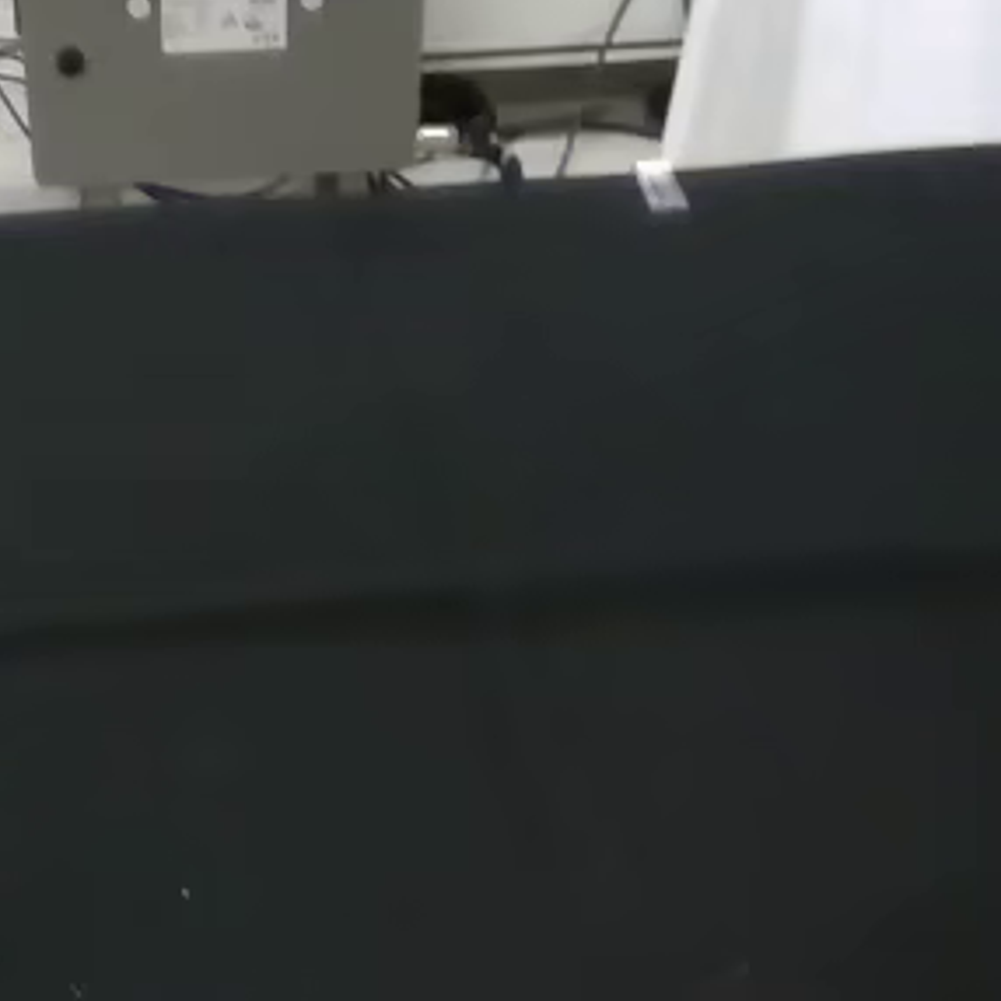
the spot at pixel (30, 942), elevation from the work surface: 0.0 in
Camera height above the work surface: 18.2 in
